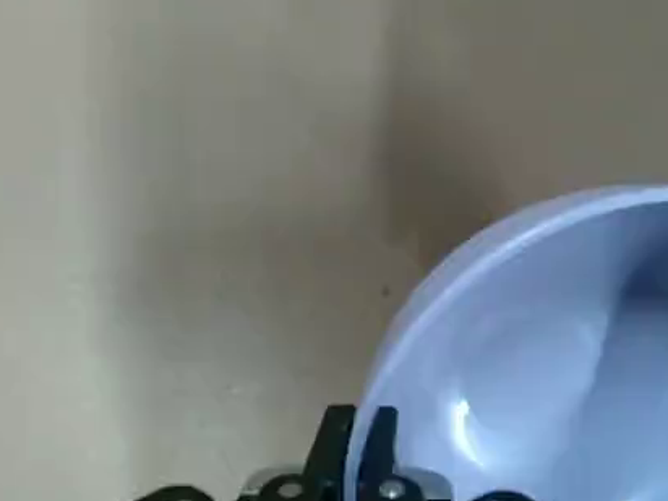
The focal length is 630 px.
Compute the norm of the vector from the purple bowl at x=650, y=389 to the spot at pixel x=616, y=454. Answer: Approx. 23 mm
Estimate the camera's range to the purple bowl at x=650, y=389. Answer: Approx. 183 mm
If I'm looking through this camera, how far away is the spot at pixel x=616, y=454? Answer: Approx. 188 mm
